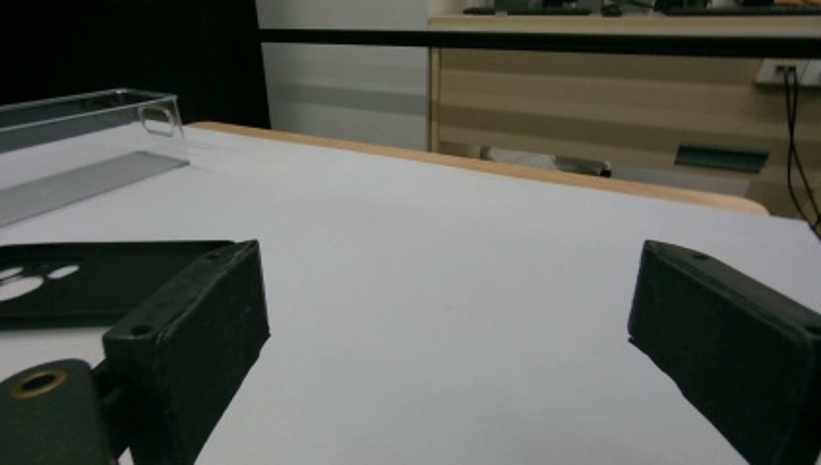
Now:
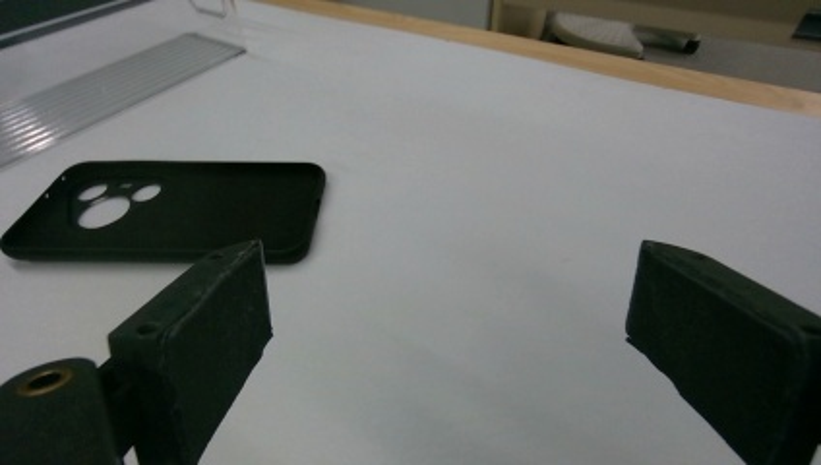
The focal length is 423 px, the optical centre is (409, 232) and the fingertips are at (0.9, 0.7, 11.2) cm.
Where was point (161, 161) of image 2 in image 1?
[87, 243]
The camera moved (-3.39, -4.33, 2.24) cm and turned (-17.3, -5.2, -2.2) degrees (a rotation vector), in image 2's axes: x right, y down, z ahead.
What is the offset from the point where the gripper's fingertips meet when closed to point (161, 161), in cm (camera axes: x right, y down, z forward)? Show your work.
Same point in image 1: (87, 243)
Lens distortion: small
Corrected for the turn = (87, 243) rotated by (17.3, 5.2, 2.2) degrees = (135, 104)
Disparity in y = 104 - 161 = -57 px
Pixels from centre = 104 - 232 = -128 px
Depth = (focal length * move down - pixels from centre * move ahead) / disparity = (423 * (-4.33) - (-128) * 2.24) / (-57) = (-1831.59 - (-286.72)) / (-57) = -1544.87 / (-57) = 27.1 cm
Right of the camera: about -16.1 cm
Down from the camera: about -4.5 cm
Offset = (right, down, depth) - fingertips = (-16.1, -4.5, 27.1) - (0.9, 0.7, 11.2) = (-17.0, -5.2, 15.9) cm
Between the fingers? no
